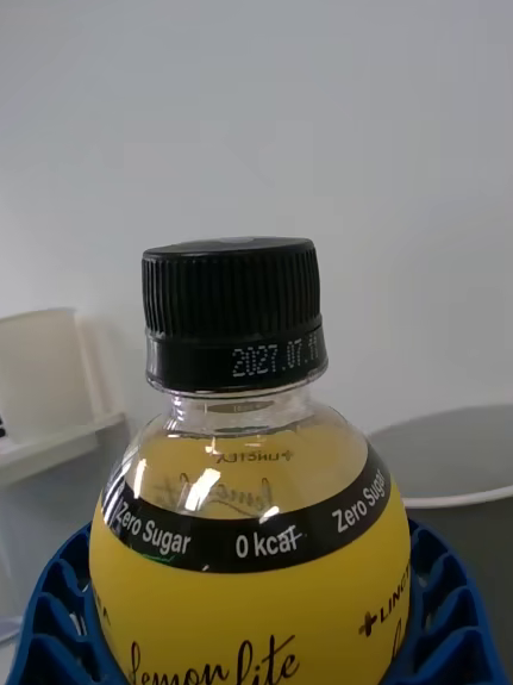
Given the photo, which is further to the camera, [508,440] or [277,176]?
[277,176]

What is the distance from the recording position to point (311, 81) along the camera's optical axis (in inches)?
19.63

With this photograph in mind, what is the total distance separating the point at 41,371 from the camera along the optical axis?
2.851 feet

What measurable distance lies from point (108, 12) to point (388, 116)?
0.504 m

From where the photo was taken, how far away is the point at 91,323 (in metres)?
0.930

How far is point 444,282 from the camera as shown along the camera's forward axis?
0.445 meters

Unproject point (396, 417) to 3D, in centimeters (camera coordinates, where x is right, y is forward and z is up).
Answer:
(15.5, 51.5, -8.3)

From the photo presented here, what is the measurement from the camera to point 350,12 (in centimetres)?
44.9

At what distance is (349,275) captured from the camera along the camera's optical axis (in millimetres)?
518

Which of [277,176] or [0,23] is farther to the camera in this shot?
[0,23]

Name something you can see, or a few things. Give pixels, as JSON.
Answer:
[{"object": "yellow-labelled bottle", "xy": [250, 541]}]

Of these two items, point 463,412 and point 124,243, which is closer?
point 463,412

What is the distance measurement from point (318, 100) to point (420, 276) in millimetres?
218

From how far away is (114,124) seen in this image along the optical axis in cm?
74.4

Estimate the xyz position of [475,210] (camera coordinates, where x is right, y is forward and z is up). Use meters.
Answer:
(0.193, 0.412, 0.117)

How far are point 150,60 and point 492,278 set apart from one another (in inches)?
21.80

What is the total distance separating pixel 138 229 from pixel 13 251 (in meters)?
0.480

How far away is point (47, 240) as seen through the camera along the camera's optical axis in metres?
0.966
